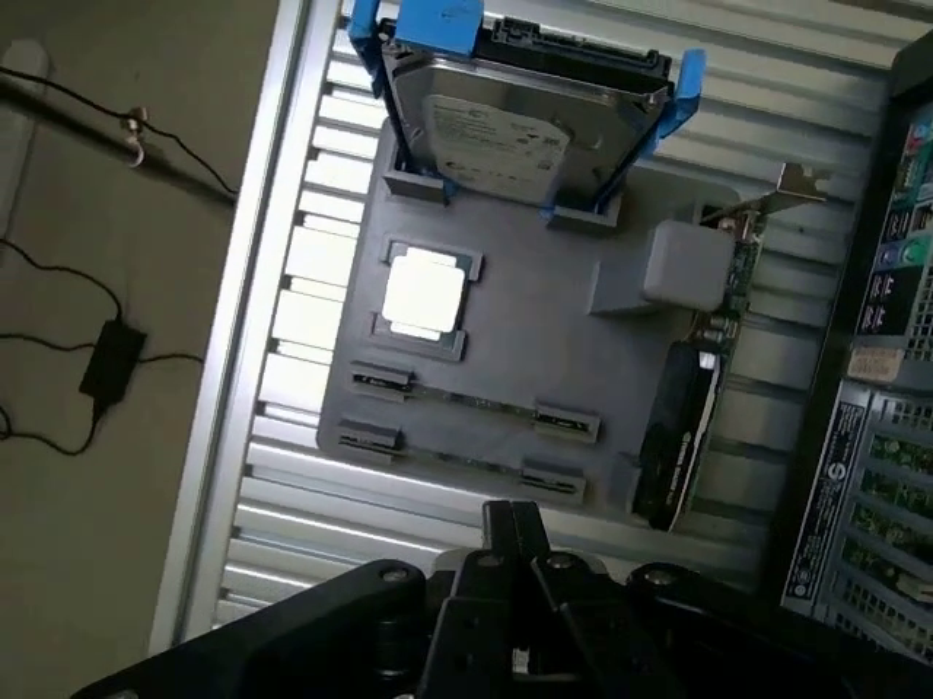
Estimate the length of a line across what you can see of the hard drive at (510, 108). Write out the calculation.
Actual span ≈ 10.4 cm
Edge pixels: (384, 80), (650, 140)
Apparent span = √((650 − 384)² + (140 − 80)²) = 273 px
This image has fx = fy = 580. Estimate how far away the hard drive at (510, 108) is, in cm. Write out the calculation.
Depth = focal length × actual span / apparent span = 580 × 10.4 / 273 = 22.1 cm
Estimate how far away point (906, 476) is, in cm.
29.0
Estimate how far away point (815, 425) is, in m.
0.331
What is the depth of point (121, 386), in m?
1.210
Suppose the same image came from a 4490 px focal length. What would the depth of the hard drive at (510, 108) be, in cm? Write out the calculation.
Depth = focal length × actual span / apparent span = 4490 × 10.4 / 273 = 171.0 cm
